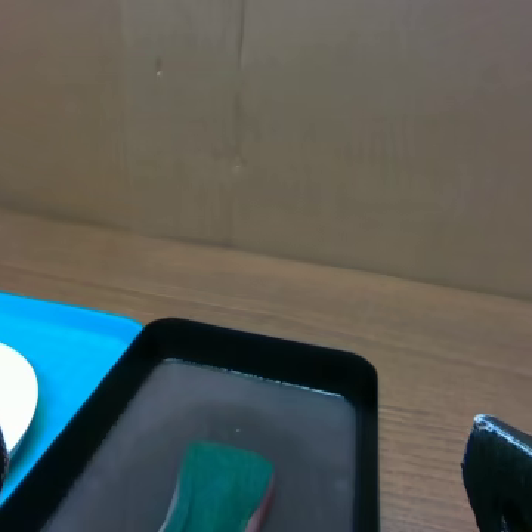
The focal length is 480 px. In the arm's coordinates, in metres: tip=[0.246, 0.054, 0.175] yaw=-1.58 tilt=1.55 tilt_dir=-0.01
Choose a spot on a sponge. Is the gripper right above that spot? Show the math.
Sponge: at (222, 485)
Where the gripper would land: below the picture
Offset right in the picture ≈ 0.005 m
Offset up in the picture ≈ 0.120 m
Picture right, in the arm's axes = (cos(yaw), sin(yaw)) = (cos(-1.58), sin(-1.58)) = (-0.009, -1.000)
Picture up, in the arm's axes = (-sin(yaw), cos(yaw)) = (1.000, -0.009)
Move = offset right × picture right + offset up × picture up = 0.005 × (-0.009, -1.000) + 0.120 × (1.000, -0.009) = (0.120, -0.006) m
Target = tip + move = (0.246, 0.054) + (0.120, -0.006) = (0.366, 0.048) m
Distance to move = √(0.120² + (-0.006)²) = 0.120 m
Lined up (within 0.02 m)? 0.120 ≥ 0.02, so no
